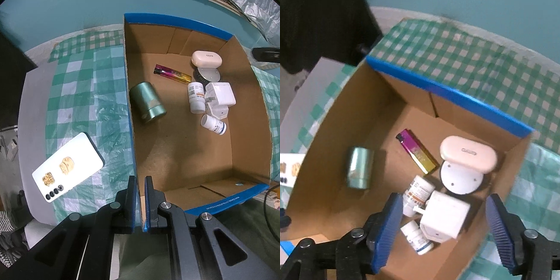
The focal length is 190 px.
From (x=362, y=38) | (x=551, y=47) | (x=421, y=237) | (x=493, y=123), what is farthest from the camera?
(x=362, y=38)

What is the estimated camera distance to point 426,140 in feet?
0.965

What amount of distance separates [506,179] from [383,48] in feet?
2.792

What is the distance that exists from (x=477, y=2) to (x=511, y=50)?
0.813 feet

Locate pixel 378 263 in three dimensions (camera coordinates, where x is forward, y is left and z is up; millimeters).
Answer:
(68, 21, -54)

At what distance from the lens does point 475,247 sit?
149 mm

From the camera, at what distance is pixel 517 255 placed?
58 mm

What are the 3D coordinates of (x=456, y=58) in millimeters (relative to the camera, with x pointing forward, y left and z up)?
(724, -147, 349)

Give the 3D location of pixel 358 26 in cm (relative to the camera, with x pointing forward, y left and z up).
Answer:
(93.0, 39.2, 68.2)

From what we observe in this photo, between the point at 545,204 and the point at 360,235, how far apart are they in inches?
10.76

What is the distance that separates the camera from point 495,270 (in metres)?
0.216

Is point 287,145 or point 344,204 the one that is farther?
point 287,145

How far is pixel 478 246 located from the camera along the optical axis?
0.143m

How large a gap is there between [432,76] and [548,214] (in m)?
0.655

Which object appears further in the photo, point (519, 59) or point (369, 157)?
point (519, 59)

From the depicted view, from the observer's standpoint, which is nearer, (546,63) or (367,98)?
(367,98)

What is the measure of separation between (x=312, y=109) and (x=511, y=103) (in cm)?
63.4

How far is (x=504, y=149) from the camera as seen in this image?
24.9 centimetres

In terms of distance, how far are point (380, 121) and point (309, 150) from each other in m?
0.139

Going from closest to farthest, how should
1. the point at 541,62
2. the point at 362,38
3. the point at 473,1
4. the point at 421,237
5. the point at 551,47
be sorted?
the point at 421,237, the point at 551,47, the point at 473,1, the point at 541,62, the point at 362,38

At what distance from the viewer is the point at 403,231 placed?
0.799ft

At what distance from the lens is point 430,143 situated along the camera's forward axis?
291 millimetres

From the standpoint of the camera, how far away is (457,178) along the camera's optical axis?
0.785 ft
